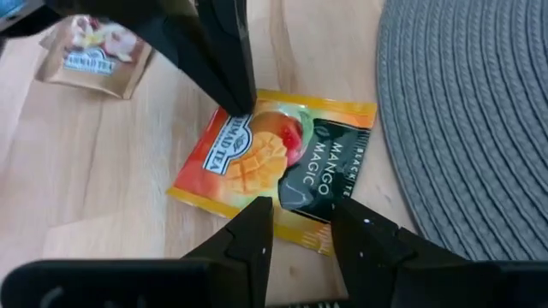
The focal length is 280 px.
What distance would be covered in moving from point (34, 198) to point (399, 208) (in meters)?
0.176

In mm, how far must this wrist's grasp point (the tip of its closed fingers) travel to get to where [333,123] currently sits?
35

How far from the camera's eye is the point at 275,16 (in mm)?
146

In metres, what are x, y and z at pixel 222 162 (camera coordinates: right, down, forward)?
(-0.023, 0.003, 0.122)

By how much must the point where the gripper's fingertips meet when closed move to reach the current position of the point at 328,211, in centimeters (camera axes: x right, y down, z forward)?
(0.9, 0.3, -0.7)

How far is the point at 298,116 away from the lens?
12.0cm

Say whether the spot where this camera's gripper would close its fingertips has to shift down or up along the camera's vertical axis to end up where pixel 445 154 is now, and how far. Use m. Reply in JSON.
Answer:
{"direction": "up", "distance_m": 0.019}

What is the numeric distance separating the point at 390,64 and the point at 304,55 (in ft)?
0.128

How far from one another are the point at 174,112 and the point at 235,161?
4.6 centimetres

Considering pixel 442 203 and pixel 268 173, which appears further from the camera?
pixel 268 173

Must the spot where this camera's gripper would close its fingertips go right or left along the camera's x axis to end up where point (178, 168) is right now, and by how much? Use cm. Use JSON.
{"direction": "left", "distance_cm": 5.5}

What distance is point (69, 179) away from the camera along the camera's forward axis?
0.142m

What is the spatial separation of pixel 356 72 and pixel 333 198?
2.27 inches

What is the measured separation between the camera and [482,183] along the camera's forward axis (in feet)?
0.305

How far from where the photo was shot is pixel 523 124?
3.78 inches

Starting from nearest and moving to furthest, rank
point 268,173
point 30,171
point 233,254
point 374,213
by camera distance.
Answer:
point 233,254, point 374,213, point 268,173, point 30,171

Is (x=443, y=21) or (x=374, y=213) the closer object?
(x=374, y=213)

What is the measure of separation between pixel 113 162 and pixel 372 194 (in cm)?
12.4

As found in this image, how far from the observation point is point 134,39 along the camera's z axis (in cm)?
16.6

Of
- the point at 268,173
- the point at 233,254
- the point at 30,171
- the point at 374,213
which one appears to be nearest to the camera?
the point at 233,254

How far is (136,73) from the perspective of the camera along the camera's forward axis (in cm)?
15.7

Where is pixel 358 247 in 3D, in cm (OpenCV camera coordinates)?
(2.4, 2.7, 7.9)

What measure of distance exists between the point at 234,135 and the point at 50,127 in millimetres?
119

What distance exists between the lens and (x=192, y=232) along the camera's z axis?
0.115 meters

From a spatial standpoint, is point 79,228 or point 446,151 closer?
point 446,151

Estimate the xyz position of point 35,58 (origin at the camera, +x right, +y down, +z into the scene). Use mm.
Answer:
(-166, -67, 190)

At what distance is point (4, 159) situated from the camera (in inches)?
6.32
